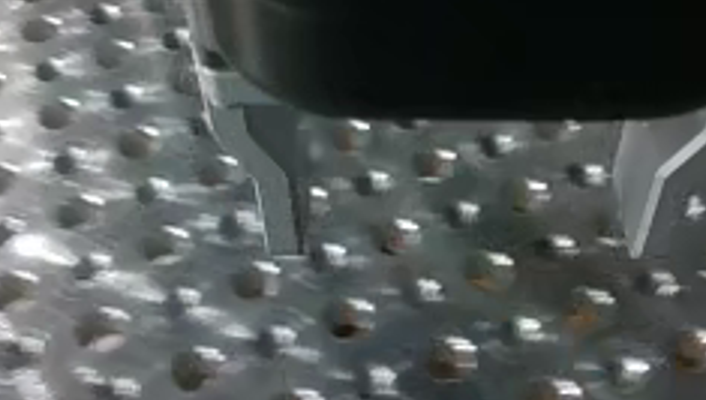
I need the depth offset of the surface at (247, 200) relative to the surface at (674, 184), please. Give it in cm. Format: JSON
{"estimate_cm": 4.5}
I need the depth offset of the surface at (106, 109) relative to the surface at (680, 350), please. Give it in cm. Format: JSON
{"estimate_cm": 4.1}
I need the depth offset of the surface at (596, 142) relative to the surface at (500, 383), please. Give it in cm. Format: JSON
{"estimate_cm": 3.1}
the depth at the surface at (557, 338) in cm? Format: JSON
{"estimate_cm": 16.7}
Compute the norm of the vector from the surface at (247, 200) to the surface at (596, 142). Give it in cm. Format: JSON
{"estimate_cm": 7.5}
